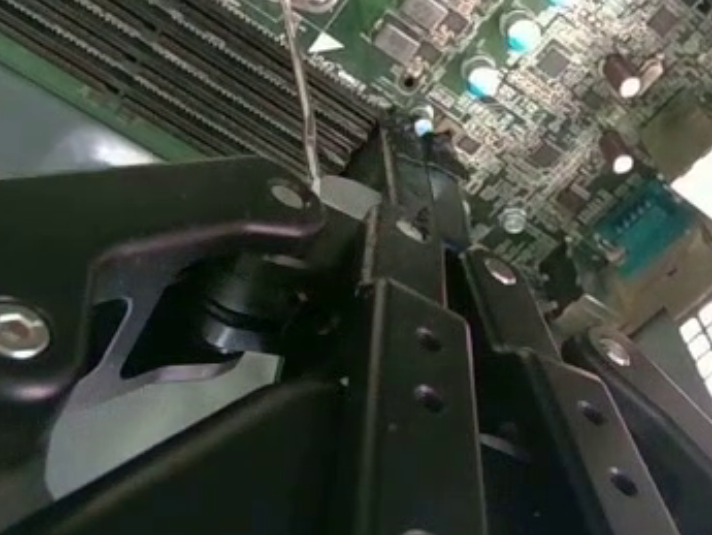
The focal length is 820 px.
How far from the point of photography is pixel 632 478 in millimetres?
86

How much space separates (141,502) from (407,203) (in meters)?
0.074

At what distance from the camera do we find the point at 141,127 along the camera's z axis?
21.6 centimetres

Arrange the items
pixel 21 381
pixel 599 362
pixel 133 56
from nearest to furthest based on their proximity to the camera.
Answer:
pixel 21 381 < pixel 599 362 < pixel 133 56

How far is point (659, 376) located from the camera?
116mm

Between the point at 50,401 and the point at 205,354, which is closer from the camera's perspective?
the point at 50,401

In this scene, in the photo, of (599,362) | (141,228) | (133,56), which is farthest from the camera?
(133,56)

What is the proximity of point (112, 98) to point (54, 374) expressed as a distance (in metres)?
0.156

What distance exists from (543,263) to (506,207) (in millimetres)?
23

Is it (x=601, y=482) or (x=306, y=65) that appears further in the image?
(x=306, y=65)

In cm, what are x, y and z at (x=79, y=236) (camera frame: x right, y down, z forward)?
(-2.8, -0.3, 8.4)

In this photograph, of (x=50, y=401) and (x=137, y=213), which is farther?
(x=137, y=213)

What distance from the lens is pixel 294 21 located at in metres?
0.199

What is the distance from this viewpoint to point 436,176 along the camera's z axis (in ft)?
0.477

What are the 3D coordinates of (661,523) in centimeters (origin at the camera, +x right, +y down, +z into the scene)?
(3.0, 2.5, 8.2)

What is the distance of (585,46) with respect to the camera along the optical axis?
20.3 cm

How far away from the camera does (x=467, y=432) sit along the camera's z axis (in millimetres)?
82

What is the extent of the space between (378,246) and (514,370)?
0.025m

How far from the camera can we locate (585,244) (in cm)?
23.8

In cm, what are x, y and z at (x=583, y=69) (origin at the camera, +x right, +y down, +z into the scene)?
(5.8, -5.0, 20.6)

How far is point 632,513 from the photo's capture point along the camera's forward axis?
0.081 metres

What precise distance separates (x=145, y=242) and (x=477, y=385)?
0.151 ft

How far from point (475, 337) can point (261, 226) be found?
3.2 cm
